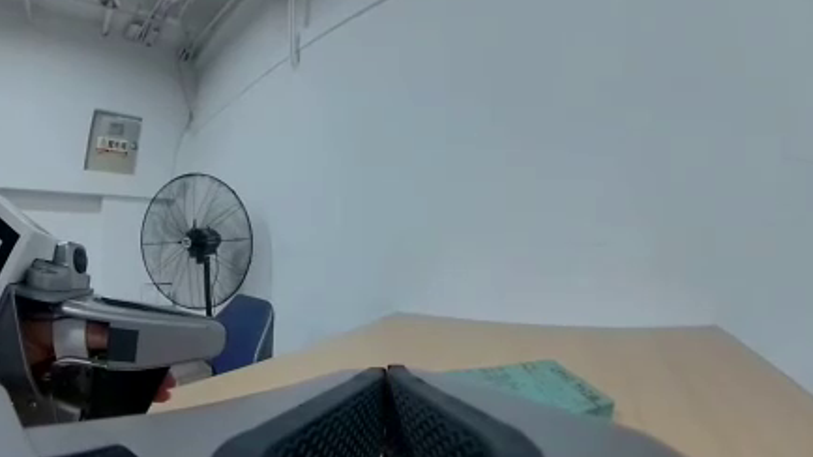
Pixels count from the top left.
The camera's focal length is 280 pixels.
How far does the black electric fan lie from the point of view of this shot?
138 cm.
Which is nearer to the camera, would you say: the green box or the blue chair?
The green box.
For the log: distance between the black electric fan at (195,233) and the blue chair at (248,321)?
81 cm.
